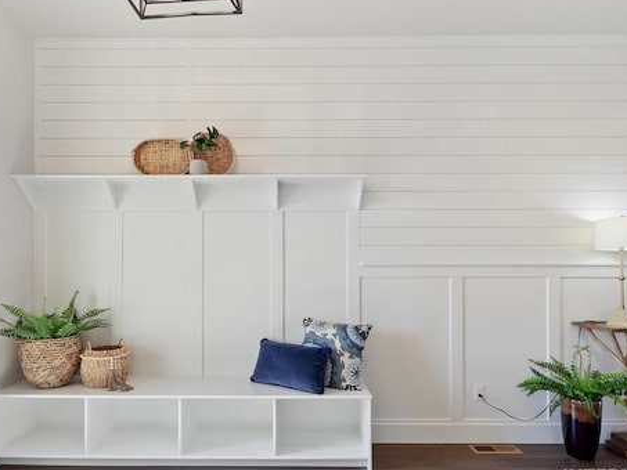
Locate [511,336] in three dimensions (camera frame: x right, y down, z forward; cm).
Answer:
(132, 68, 324)

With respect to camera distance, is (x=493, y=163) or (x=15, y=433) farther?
(x=493, y=163)

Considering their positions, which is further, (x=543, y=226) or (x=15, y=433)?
(x=543, y=226)

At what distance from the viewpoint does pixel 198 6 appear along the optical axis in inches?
113

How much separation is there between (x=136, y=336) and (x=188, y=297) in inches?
17.1

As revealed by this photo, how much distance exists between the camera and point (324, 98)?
3302mm

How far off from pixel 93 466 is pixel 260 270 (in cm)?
153

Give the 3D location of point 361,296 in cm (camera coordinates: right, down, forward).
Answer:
(32, 41, 321)

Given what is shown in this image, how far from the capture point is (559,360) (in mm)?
3236

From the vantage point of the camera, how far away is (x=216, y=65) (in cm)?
329

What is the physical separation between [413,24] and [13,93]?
2564 millimetres

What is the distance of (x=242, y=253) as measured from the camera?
10.4 ft

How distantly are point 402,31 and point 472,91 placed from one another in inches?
24.6

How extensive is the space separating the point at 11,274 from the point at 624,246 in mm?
3743

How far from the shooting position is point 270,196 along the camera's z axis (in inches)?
124

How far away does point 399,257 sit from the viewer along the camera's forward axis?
3.24 metres

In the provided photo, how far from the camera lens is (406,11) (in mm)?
3030

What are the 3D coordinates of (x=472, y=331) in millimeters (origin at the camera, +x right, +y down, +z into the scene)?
(1059, 646, 3231)

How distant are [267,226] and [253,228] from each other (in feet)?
0.31

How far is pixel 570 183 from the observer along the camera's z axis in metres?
3.31
